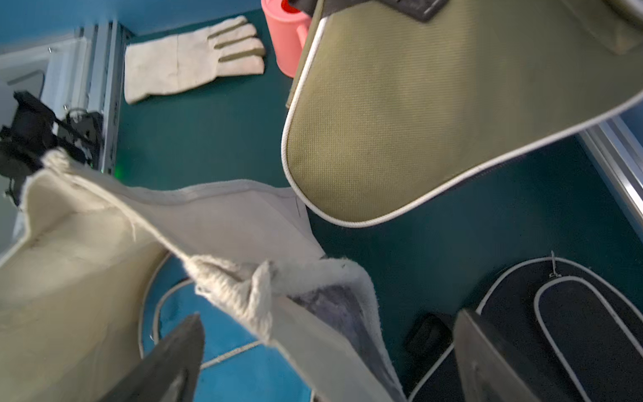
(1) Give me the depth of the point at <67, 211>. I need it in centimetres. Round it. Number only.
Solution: 14
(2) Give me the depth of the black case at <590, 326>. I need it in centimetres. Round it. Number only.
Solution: 33
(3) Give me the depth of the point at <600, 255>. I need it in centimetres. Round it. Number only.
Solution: 37
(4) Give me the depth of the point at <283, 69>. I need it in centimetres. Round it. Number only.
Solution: 49
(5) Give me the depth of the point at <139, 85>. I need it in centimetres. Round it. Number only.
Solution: 50
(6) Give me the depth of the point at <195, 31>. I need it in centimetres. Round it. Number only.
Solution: 54
